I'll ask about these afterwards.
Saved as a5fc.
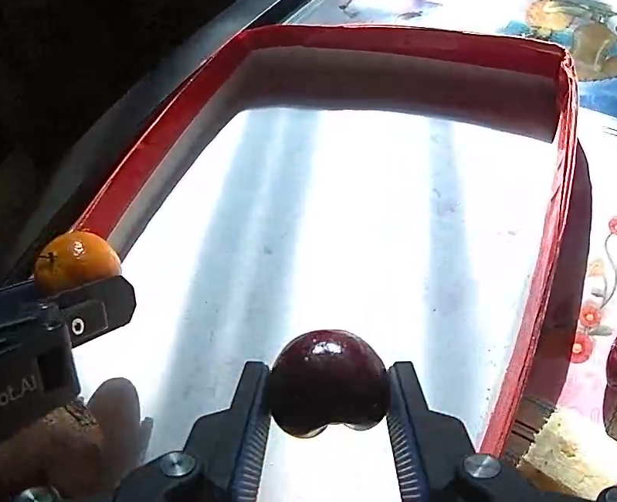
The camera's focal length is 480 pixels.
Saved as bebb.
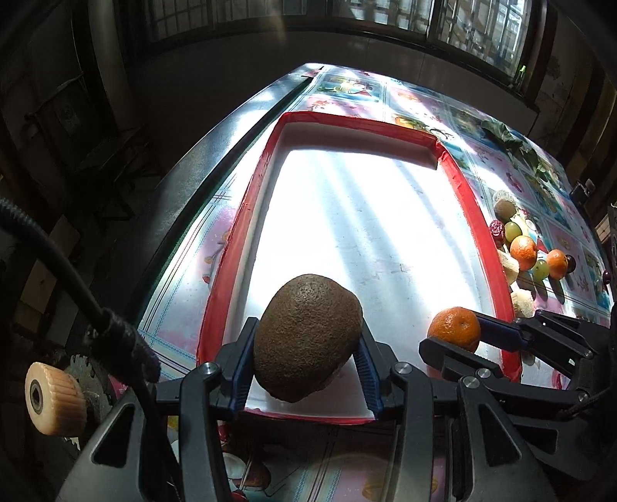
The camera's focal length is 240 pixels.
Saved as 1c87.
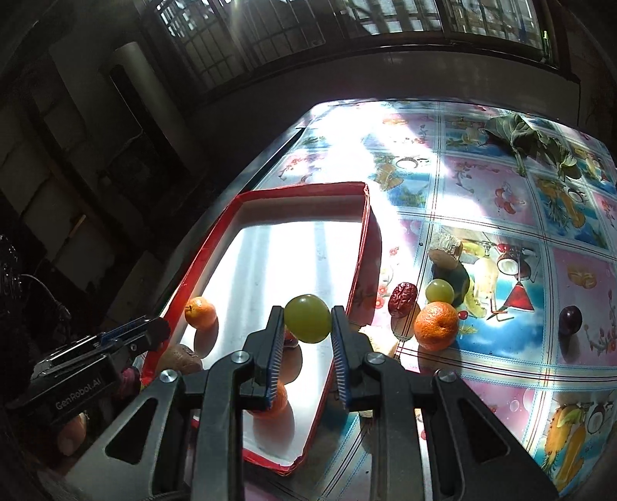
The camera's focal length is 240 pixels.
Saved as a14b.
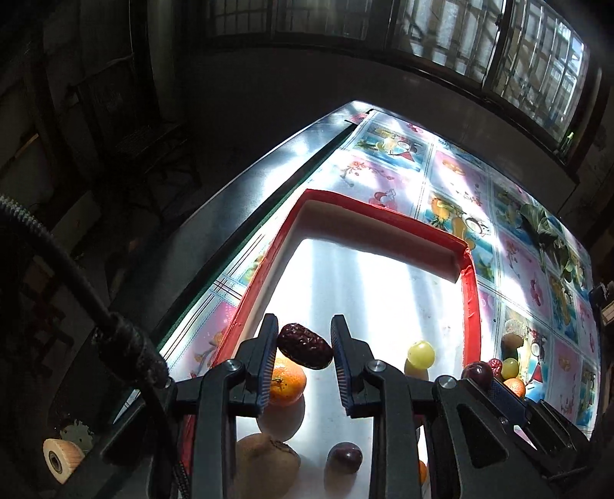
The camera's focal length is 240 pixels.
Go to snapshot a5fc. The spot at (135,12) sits 1.49 m from the camera.
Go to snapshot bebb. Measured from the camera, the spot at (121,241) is 0.17 m away.
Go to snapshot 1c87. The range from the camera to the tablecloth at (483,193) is 0.23 m.
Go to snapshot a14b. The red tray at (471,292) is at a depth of 0.20 m.
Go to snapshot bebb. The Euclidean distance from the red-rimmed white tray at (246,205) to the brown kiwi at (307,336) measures 0.12 m.
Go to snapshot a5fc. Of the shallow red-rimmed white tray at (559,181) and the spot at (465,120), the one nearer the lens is the shallow red-rimmed white tray at (559,181).
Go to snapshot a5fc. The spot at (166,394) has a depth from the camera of 0.18 m.
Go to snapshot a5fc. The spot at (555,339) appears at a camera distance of 0.15 m.
